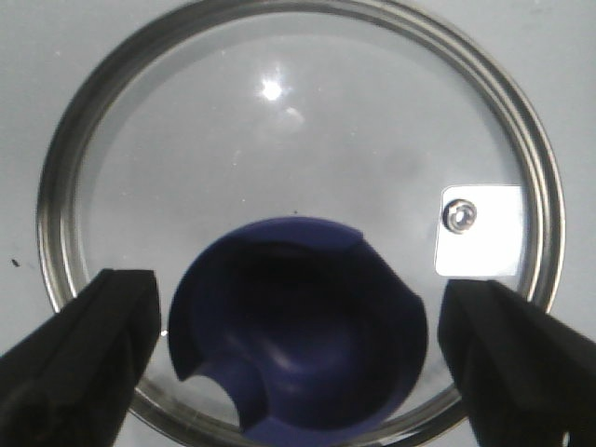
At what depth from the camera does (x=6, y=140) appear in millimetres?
158

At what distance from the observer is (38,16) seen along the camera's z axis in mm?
147

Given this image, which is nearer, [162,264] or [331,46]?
[331,46]

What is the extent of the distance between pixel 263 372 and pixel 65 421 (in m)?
0.059

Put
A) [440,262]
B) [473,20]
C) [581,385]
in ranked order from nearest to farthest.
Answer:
[581,385]
[473,20]
[440,262]

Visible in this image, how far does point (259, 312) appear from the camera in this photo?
116 mm

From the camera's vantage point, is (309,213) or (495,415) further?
(309,213)

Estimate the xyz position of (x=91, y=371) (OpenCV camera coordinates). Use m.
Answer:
(-0.032, 0.026, 0.072)

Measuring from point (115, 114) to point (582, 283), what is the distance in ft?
0.577

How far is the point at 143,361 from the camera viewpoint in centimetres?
9.6

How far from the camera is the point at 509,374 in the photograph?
0.248ft

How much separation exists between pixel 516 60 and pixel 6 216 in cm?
18.3

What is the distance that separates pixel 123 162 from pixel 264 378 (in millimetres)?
89

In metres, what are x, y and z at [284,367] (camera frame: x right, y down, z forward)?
(-0.004, 0.043, 0.119)

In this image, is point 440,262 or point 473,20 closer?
point 473,20

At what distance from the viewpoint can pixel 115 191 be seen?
16.2cm

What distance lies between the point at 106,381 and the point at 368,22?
12.3cm

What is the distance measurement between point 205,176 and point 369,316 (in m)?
0.078

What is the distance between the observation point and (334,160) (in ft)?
0.514

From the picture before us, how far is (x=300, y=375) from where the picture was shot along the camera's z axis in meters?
0.120

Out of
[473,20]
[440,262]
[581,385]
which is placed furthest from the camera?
[440,262]

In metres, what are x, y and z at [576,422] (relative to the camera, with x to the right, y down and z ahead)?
(0.039, 0.031, 0.065)

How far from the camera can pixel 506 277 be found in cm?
16.7
